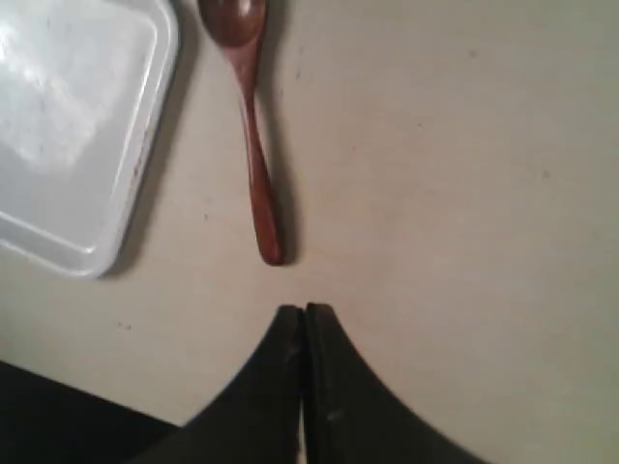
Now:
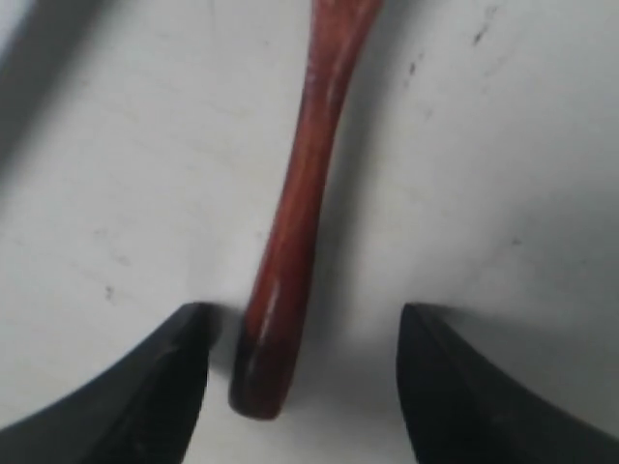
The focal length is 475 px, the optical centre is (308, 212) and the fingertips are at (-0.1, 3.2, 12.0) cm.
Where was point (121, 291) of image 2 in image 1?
[210, 215]
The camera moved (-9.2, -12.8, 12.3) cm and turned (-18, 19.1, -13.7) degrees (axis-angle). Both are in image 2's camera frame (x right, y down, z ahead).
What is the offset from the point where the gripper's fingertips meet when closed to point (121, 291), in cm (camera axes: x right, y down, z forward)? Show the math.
In image 1: (210, 215)
Lens distortion: small
Without the rotation = (210, 215) rotated by (18, -19.1, 13.7) degrees = (36, -1)
Disparity in y = -1 − 291 = -292 px
Pixels from centre = -1 − 212 = -213 px
Depth = (focal length × move down − pixels from centre × move ahead) / disparity = (475 × (-12.8) − (-213) × 12.3) / (-292) = (-6080 − (-2619.9)) / (-292) = -3460.1 / (-292) = 11.8 cm
Right of the camera = (x − centre x) × depth / focal length = (121 − 308) × 11.8 / 475 = -4.6 cm
Down from the camera = (y − centre y) × depth / focal length = (291 − 212) × 11.8 / 475 = 2.0 cm
Offset = (right, down, depth) − fingertips = (-4.6, 2.0, 11.8) − (-0.1, 3.2, 12.0) = (-4.5, -1.2, -0.2) cm
Between the fingers? maybe
